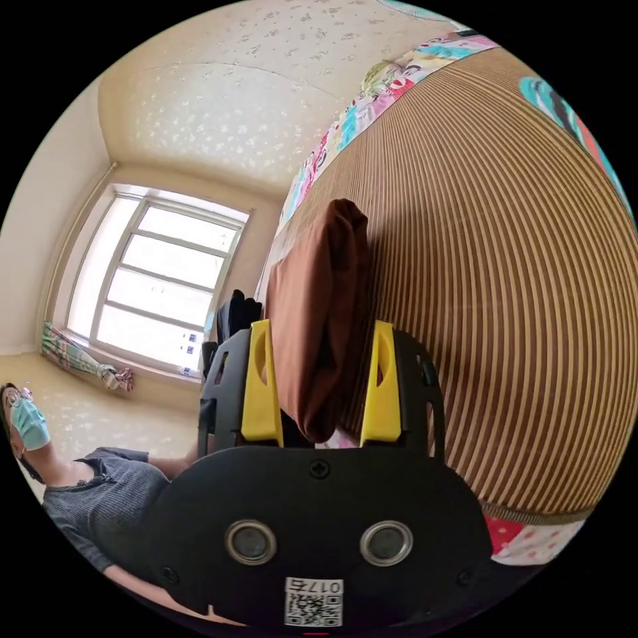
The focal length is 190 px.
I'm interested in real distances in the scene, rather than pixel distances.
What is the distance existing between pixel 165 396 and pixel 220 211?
6.580 ft

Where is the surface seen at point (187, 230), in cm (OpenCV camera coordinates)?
(-145.9, -105.1, 159.5)

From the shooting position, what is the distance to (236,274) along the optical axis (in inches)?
65.67

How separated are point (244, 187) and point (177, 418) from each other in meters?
2.454

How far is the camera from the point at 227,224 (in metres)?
1.756

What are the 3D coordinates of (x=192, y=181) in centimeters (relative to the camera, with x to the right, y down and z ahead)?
(-140.2, -158.0, 138.9)

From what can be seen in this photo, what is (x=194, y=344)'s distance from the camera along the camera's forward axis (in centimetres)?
160.6

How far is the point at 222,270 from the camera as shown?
1.716 meters

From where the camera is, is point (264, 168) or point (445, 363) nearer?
point (445, 363)

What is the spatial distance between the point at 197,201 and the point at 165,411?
7.153 ft

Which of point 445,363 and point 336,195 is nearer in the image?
point 445,363

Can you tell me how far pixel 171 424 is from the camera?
1.215 meters

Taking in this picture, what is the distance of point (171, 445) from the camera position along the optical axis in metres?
0.985

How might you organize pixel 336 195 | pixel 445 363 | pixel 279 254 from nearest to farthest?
pixel 445 363, pixel 336 195, pixel 279 254

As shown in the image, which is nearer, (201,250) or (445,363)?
(445,363)

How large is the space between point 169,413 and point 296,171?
258.4 cm

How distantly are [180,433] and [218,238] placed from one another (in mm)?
1967

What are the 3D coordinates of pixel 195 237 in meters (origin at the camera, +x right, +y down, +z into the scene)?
(-1.362, -0.959, 1.636)

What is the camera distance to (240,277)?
1682 mm

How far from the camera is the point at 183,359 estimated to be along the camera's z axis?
1549mm

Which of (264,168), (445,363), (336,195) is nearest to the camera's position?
(445,363)

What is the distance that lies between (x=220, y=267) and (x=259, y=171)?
1055mm

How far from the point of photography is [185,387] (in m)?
1.456
